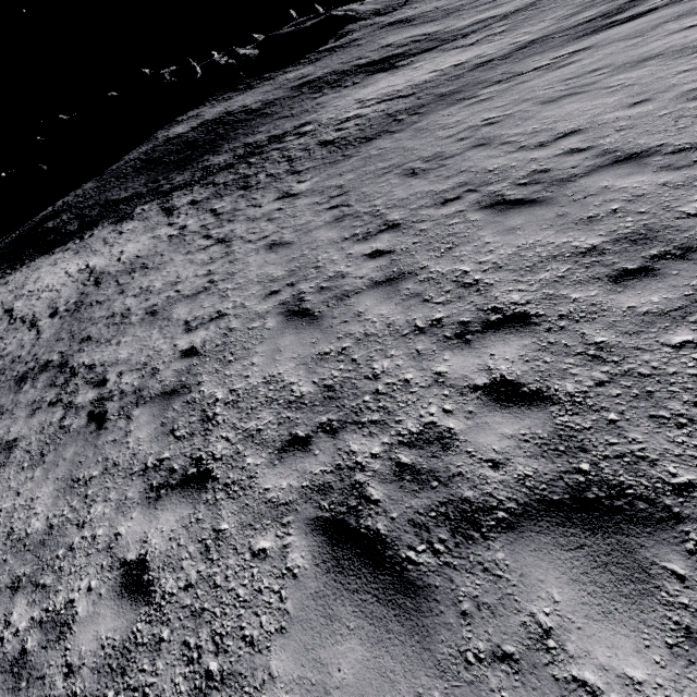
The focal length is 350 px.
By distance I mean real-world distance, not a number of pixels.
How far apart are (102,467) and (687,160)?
9408mm

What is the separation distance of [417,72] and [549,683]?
29129 mm

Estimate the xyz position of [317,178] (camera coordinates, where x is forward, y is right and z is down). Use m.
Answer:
(13.62, -1.21, -6.66)

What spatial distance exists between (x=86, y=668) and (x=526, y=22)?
32653 mm

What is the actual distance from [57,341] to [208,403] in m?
9.67

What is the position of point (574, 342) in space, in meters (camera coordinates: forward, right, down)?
(3.43, 2.22, -0.06)

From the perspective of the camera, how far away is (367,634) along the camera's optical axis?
2.39 m

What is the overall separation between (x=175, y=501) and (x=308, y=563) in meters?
2.01

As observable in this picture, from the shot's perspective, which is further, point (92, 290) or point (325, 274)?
point (92, 290)

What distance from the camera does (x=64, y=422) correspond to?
22.2ft

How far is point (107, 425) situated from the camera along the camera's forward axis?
19.7 ft

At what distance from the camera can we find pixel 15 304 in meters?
17.8

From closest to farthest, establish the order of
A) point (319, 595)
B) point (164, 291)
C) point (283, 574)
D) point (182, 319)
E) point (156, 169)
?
point (319, 595)
point (283, 574)
point (182, 319)
point (164, 291)
point (156, 169)

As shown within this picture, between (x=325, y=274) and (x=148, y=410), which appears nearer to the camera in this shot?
(x=148, y=410)

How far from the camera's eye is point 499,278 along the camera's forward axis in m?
4.62

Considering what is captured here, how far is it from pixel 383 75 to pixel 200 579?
3330 cm

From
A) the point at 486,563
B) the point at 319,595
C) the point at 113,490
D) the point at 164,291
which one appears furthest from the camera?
the point at 164,291

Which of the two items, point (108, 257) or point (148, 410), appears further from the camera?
point (108, 257)

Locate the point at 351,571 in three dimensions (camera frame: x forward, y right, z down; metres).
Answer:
(2.73, 0.02, 1.74)

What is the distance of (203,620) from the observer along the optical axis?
292cm

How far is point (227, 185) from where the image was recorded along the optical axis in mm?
19594

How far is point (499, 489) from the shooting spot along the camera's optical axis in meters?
2.73

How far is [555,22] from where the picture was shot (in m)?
18.5
